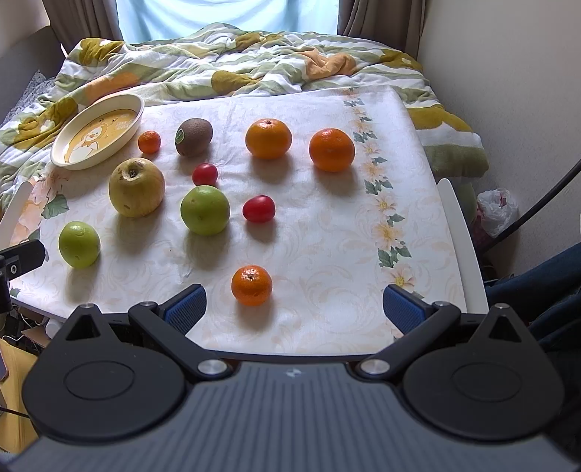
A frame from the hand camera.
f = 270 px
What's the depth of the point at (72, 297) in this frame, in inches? 9.4
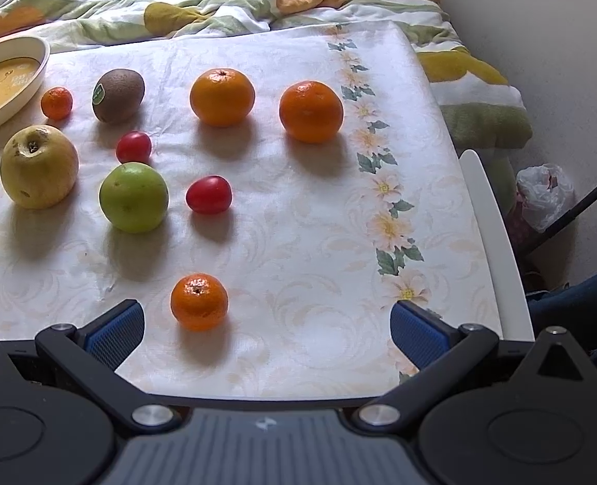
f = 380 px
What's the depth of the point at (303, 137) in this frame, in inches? 12.7
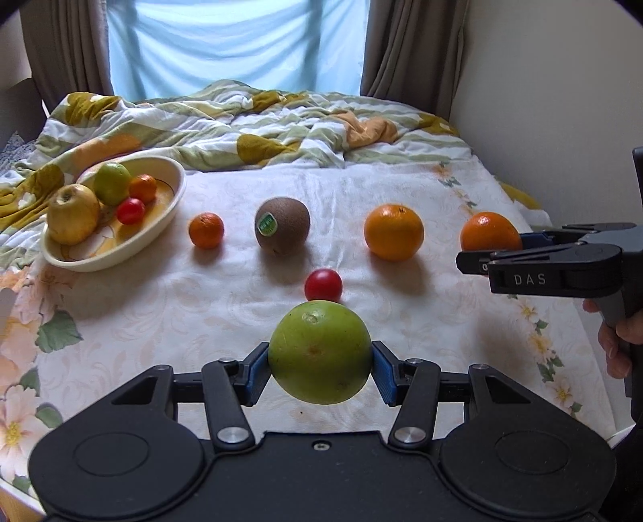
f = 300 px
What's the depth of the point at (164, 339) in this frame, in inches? 8.4
